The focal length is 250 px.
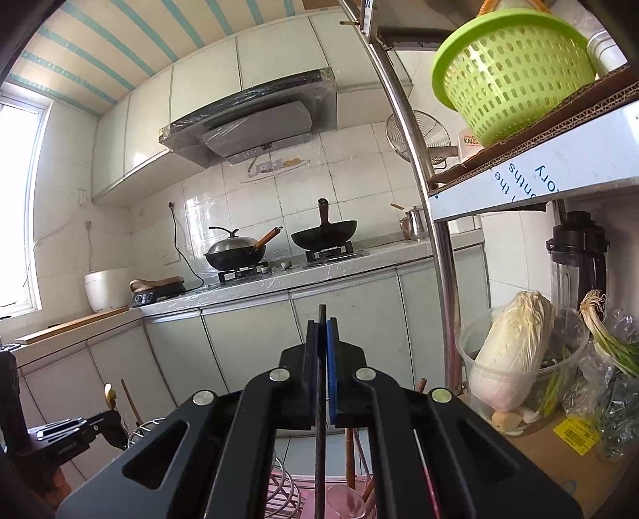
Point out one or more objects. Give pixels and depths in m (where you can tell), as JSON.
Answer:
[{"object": "thin dark chopstick", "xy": [320, 439]}, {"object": "green basket", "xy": [515, 72]}, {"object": "napa cabbage", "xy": [509, 351], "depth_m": 0.258}]

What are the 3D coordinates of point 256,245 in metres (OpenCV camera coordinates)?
(-0.288, -0.082, 1.081)

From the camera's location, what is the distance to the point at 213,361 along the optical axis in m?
0.93

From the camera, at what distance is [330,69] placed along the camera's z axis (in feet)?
2.74

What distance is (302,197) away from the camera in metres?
1.42

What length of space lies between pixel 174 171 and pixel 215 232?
50.3cm

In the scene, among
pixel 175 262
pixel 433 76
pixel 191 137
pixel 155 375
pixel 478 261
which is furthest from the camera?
pixel 175 262

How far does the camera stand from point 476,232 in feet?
2.66

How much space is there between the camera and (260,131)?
1.20m

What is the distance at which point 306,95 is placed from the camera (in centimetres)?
97.9

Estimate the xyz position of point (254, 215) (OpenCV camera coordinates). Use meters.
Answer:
(-0.409, -0.295, 1.447)

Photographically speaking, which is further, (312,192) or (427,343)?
(312,192)

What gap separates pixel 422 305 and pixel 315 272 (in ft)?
1.37

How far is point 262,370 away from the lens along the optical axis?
92.0 cm

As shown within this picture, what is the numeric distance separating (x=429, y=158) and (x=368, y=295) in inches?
22.89

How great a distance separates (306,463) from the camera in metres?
0.78

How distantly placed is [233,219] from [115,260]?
3.249 feet

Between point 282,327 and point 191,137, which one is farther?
point 191,137
